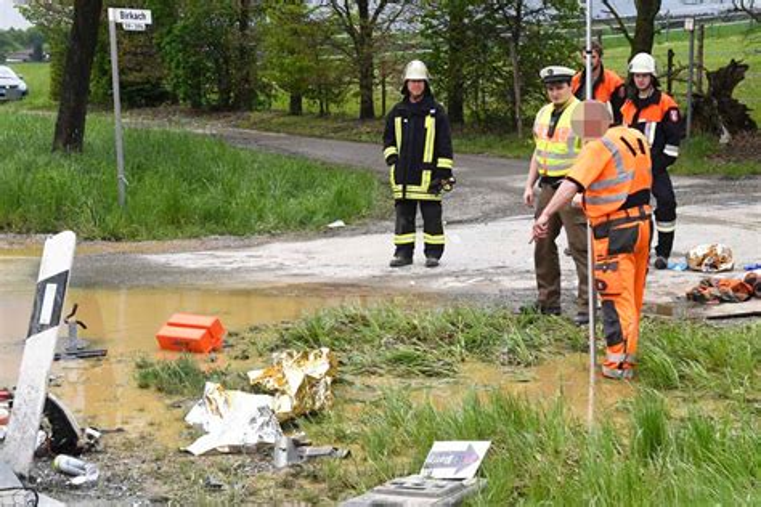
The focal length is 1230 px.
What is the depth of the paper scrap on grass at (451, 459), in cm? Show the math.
Endpoints: (419, 474), (491, 442)
Actual size ≈ 34.0 cm
Size in pixels = sqrt((491 - 419)^2 + (474 - 442)^2) = 79 px
Depth = focal length * actual size / size in pixels = 1230 * 34.0 / 79 = 529.4 cm
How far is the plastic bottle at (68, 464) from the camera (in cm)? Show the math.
Endpoints: (53, 460), (86, 470)
Actual size ≈ 15.8 cm
Size in pixels = sqrt((86 - 53)^2 + (470 - 460)^2) = 34 px
Depth = focal length * actual size / size in pixels = 1230 * 15.8 / 34 = 571.6 cm
